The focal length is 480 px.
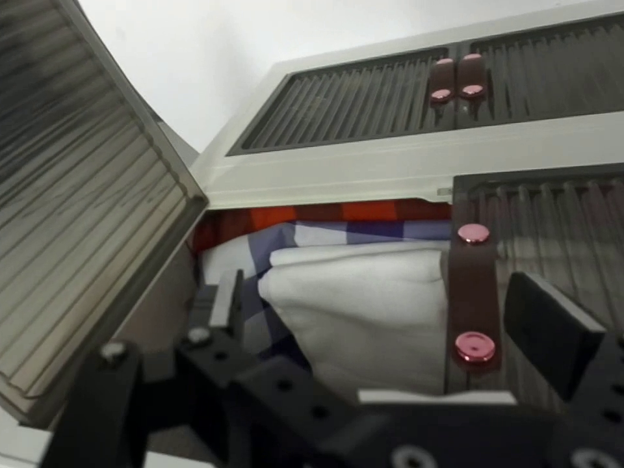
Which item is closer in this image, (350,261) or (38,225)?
(38,225)

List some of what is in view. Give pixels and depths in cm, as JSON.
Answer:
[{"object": "folded whitish towel", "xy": [361, 293], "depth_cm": 35.5}, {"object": "blue-and-white checked cloth", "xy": [249, 253], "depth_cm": 39.6}, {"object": "red-orange checked cloth", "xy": [366, 211], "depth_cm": 35.9}]

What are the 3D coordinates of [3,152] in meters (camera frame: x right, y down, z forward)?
(-0.172, -0.046, 0.256)

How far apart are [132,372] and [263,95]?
19.67 inches

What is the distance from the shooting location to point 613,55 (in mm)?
402

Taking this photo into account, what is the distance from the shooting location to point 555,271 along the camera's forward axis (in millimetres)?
237

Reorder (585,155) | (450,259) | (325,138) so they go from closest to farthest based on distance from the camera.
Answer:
1. (450,259)
2. (585,155)
3. (325,138)

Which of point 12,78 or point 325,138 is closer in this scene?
point 12,78

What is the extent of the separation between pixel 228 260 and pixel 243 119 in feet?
0.60

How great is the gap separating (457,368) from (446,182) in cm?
15.6

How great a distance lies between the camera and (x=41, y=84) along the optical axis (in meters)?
0.28

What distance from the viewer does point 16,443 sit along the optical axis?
0.22 meters

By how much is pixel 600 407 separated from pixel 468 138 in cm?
28.8

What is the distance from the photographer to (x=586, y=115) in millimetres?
338

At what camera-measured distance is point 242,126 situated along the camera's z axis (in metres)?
0.50

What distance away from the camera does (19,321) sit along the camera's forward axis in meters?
0.24

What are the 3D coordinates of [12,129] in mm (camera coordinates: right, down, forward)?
(-171, -60, 263)

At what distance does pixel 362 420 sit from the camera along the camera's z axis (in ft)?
0.27
